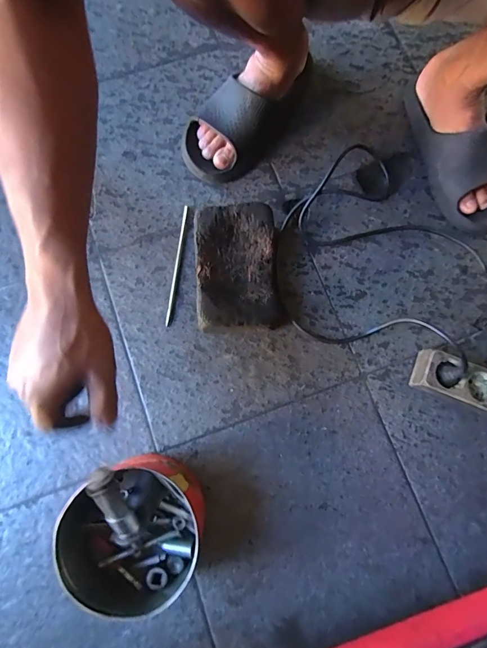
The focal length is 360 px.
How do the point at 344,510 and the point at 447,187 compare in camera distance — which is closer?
the point at 344,510

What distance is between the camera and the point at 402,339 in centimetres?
50.4

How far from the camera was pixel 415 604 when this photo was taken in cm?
42.8

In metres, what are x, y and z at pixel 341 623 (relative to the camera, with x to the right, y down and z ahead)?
(0.118, 0.364, 0.431)

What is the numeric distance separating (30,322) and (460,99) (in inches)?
23.48

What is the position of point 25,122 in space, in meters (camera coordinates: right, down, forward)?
(-0.164, -0.152, 0.267)

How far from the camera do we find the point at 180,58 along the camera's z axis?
603mm

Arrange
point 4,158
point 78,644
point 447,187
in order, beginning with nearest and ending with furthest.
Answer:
point 4,158 → point 78,644 → point 447,187

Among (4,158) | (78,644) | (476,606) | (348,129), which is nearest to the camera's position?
(4,158)

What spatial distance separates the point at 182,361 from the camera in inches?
19.56

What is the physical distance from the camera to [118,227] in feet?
1.759

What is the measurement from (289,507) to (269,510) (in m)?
0.026

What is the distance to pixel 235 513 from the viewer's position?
1.497ft

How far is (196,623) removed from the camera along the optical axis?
0.427 m

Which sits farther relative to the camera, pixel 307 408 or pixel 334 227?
pixel 334 227

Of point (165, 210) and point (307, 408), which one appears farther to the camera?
point (165, 210)

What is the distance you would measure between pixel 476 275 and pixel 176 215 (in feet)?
1.499

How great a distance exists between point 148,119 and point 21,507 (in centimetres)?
59.5

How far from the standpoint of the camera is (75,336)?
0.919 feet

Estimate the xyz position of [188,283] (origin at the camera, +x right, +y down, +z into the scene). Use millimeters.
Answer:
(-81, -60, 522)

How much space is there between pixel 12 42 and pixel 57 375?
24.3 cm

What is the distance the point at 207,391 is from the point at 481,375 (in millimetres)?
367

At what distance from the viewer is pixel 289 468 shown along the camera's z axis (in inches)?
18.44
